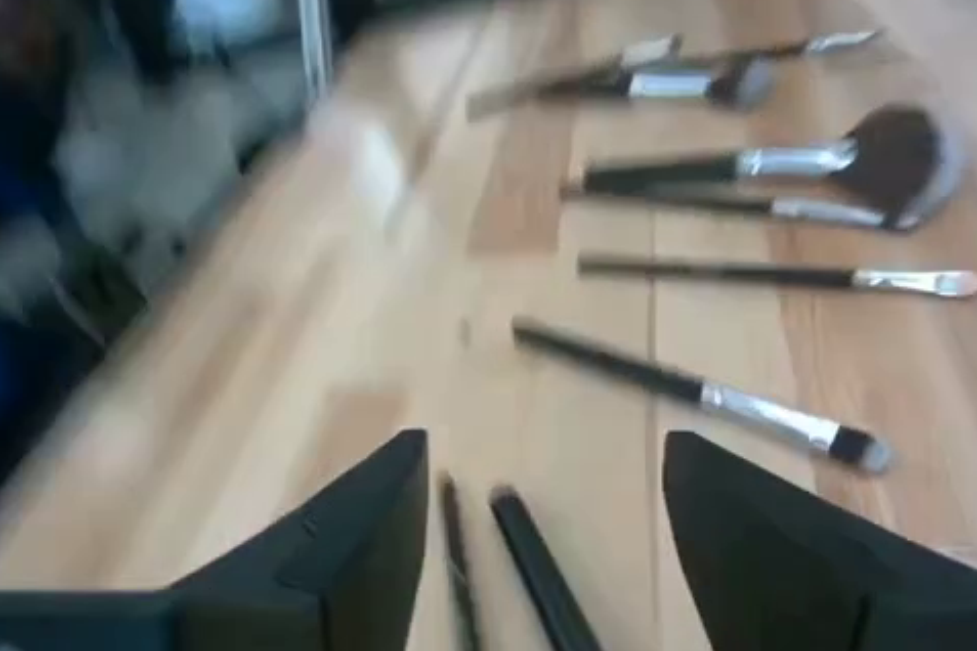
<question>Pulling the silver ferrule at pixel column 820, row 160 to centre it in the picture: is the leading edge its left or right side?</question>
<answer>Left.</answer>
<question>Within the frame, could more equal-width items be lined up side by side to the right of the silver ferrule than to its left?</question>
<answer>No.</answer>
